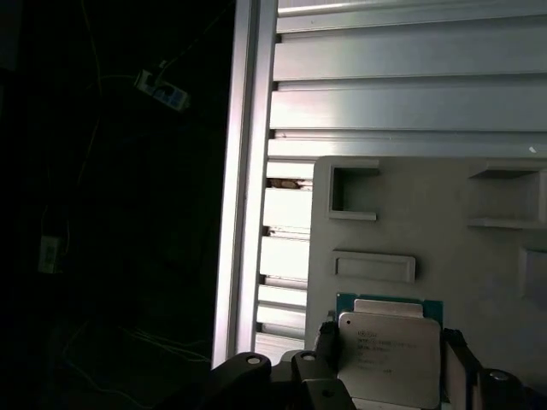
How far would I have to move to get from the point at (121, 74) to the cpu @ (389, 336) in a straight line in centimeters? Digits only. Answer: 141.8
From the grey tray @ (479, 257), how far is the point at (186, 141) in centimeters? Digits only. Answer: 110.5
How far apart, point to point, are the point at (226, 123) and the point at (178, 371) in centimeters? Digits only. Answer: 90.0
